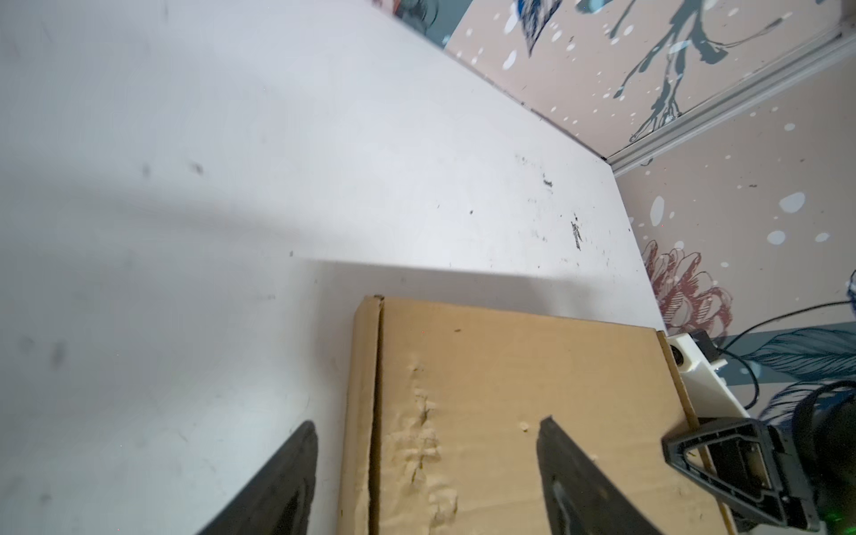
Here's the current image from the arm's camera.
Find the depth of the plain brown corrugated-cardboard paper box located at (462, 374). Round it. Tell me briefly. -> Close to 19 centimetres.
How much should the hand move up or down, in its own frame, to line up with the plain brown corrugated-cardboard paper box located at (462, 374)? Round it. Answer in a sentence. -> You'd move 5 centimetres down.
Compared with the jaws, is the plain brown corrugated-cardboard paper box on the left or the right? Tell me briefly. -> Should be right.
